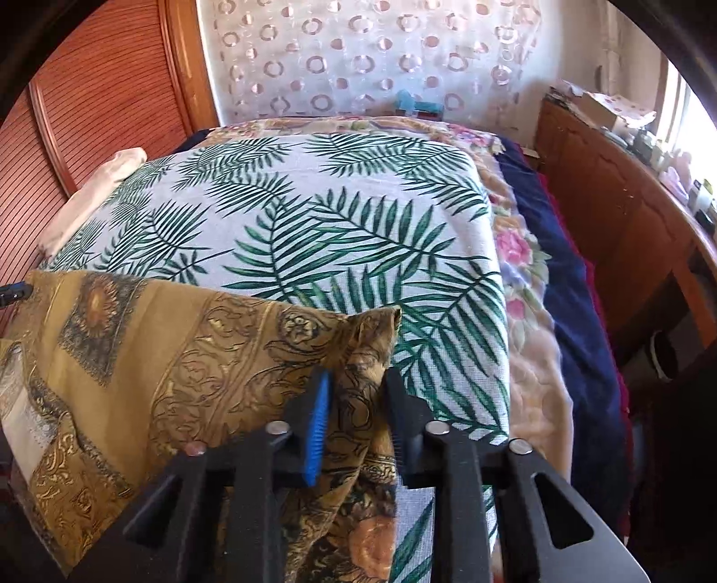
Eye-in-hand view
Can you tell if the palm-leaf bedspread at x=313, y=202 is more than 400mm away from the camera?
No.

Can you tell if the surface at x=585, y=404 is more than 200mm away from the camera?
Yes.

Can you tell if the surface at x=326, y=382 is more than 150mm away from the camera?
No.

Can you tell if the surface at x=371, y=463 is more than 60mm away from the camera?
Yes.

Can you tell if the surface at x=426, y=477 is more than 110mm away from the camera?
No.

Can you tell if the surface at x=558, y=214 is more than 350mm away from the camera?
Yes.

